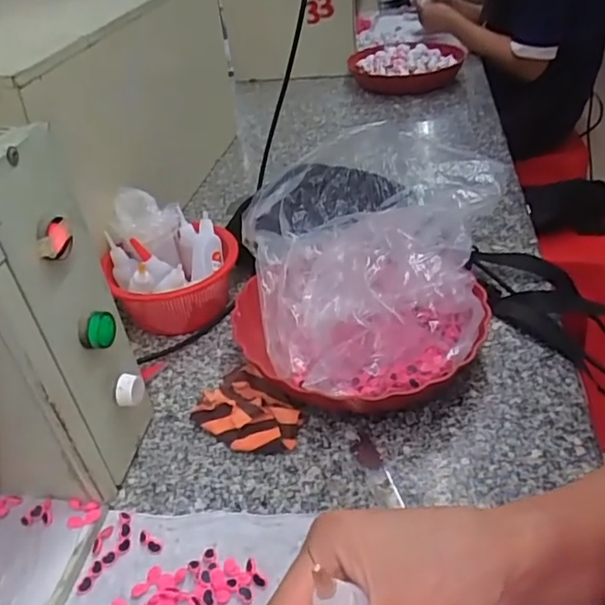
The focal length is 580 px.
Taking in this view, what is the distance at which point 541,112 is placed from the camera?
4.499ft

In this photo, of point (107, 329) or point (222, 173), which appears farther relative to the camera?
point (222, 173)

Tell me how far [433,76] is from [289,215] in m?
0.636

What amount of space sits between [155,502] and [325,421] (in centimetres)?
15.9

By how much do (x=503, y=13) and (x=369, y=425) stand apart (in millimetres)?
1268

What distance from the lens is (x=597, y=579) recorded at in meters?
0.273

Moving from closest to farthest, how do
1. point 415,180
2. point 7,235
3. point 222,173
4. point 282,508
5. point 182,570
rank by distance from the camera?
point 7,235
point 182,570
point 282,508
point 415,180
point 222,173

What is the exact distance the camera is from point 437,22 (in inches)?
56.77

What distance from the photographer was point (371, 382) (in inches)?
20.24

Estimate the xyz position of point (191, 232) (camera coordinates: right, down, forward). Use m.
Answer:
(-0.133, -0.083, 0.701)

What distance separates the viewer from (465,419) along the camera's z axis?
0.518 m

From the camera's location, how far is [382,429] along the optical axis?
0.516 meters

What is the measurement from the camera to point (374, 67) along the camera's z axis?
4.090 feet

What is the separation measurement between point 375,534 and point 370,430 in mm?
286

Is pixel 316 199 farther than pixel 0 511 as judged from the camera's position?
Yes

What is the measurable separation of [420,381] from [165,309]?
282mm

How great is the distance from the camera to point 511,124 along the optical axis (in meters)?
1.336

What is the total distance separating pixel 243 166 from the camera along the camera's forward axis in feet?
3.242

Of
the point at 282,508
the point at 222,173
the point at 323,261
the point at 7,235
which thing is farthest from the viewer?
the point at 222,173

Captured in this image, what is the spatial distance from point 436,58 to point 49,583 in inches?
47.02

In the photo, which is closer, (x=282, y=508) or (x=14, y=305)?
(x=14, y=305)

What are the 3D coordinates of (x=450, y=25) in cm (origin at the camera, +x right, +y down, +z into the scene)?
(36.6, -68.4, 144.7)

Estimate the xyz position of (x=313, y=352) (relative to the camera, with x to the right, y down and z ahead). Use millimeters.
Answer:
(11, 48, 558)
